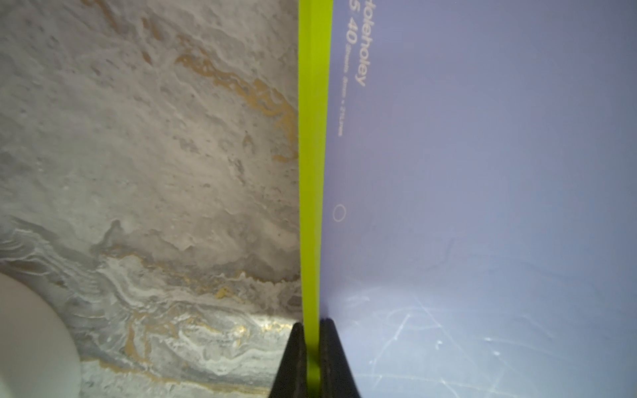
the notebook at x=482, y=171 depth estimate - 86 mm
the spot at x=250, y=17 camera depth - 81 mm
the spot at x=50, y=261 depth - 92 mm
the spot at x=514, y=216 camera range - 90 mm
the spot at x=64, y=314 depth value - 96 mm
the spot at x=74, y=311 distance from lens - 96 mm
